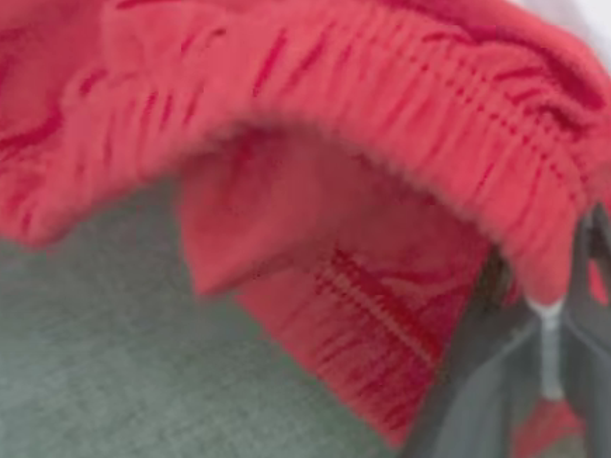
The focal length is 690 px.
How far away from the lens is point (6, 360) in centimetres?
13.1

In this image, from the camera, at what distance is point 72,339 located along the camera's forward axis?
0.439 feet

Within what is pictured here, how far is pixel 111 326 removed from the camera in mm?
135

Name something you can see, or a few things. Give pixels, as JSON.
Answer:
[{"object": "garment", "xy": [274, 18]}]

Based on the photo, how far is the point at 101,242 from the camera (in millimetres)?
146

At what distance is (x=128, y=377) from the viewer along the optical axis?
0.130 m

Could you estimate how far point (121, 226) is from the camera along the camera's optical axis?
0.148 m

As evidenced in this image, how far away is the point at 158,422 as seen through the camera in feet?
0.410

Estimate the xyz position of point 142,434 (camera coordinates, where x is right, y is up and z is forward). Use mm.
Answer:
(-25, -33, 124)

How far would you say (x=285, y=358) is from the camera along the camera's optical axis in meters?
0.132
